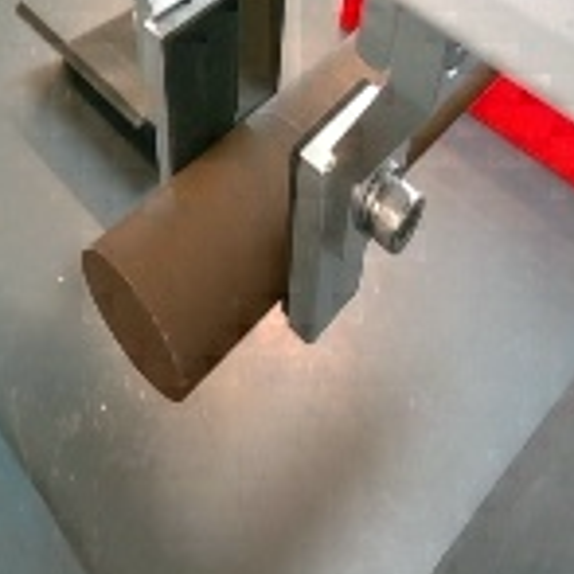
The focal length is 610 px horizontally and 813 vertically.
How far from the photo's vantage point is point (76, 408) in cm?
25.4

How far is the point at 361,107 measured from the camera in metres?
0.114

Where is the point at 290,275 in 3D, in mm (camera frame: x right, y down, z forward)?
(1, -2, 126)

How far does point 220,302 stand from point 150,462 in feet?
0.456

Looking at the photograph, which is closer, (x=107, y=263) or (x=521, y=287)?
(x=107, y=263)

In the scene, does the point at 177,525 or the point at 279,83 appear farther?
the point at 279,83

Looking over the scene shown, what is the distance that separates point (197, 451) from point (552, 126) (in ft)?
0.818

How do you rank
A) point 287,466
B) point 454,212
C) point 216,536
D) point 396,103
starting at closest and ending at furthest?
1. point 396,103
2. point 216,536
3. point 287,466
4. point 454,212

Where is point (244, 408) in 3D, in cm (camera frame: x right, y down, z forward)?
(-1.9, 4.0, 26.3)

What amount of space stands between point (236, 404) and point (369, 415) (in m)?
0.058

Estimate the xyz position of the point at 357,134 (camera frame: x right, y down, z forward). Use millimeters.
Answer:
(12, -20, 111)

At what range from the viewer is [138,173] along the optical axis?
34.1 centimetres

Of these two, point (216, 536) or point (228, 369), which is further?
point (228, 369)

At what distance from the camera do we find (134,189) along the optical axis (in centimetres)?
33.3

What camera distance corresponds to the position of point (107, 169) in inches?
13.39

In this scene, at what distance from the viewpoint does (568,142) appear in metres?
0.361

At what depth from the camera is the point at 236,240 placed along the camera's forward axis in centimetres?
12.5

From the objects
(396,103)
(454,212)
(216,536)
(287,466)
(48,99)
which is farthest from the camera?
(48,99)

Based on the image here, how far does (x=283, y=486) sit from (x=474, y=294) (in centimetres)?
13.0

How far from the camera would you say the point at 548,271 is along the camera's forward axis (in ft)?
1.075

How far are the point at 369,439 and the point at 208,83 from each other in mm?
158

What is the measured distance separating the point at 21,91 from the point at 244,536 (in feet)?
0.867

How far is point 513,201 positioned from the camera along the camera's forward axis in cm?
35.6
